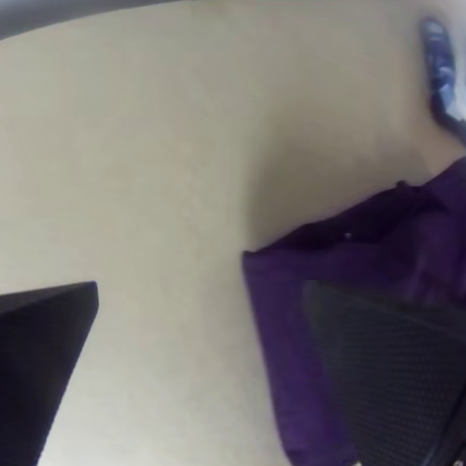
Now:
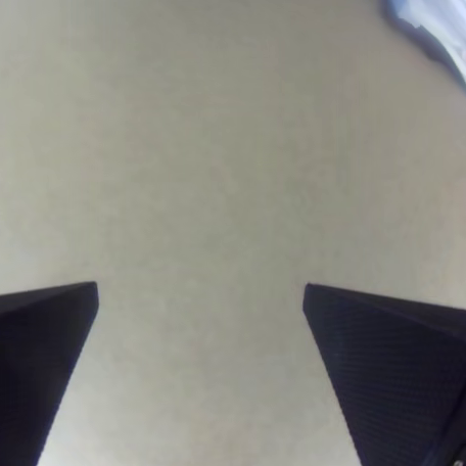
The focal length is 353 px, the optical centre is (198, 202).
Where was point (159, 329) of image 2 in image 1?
[266, 425]
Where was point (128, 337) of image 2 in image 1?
[242, 435]
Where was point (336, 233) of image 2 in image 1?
hidden
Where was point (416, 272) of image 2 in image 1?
hidden
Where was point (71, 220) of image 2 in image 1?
[197, 348]
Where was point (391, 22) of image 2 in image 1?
[437, 116]
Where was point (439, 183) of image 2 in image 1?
out of view
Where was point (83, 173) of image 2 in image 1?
[205, 305]
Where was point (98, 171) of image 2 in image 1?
[218, 302]
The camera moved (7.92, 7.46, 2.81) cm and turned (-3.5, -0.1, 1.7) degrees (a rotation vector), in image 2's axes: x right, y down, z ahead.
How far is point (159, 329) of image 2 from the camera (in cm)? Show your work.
Match in image 1: (266, 425)
Lens distortion: too large to triangulate
Estimated depth ≈ 20.4 cm
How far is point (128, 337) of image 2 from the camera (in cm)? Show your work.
Match in image 1: (242, 435)
Lens distortion: too large to triangulate
Estimated depth ≈ 19.8 cm
